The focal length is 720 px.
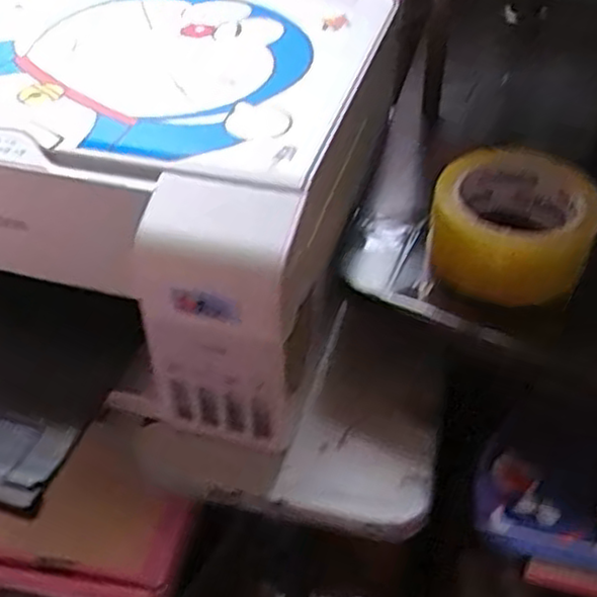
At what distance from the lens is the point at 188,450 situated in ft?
1.590

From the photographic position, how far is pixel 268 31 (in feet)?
1.775

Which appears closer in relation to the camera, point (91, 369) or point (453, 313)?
point (453, 313)

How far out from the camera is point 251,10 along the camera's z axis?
56.7 cm

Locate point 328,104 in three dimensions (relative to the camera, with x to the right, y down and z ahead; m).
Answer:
(0.024, -0.153, 0.569)

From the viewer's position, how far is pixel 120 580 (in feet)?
1.611

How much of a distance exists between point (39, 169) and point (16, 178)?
0.65 inches

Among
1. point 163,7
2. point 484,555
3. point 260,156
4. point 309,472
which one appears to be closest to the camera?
point 260,156

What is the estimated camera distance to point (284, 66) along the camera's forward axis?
501 millimetres

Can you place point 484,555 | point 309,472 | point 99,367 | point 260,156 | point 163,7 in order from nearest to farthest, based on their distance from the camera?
point 260,156
point 309,472
point 99,367
point 163,7
point 484,555

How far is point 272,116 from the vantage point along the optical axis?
0.446m

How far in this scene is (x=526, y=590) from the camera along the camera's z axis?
62.2 cm

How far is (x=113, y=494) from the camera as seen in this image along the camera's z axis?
1.686 feet

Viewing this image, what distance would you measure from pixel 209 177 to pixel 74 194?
8.0 cm

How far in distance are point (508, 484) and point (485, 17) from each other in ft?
2.143

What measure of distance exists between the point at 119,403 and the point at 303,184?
210mm

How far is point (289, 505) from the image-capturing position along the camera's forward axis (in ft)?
1.487

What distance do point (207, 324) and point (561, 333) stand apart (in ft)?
0.687

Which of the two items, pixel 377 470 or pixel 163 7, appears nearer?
pixel 377 470

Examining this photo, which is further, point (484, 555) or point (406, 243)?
point (484, 555)

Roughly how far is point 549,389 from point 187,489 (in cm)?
23.8

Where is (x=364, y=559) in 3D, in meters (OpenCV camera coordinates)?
(0.066, 0.258, 0.719)

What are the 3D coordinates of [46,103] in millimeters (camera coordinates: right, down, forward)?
(-163, -125, 464)
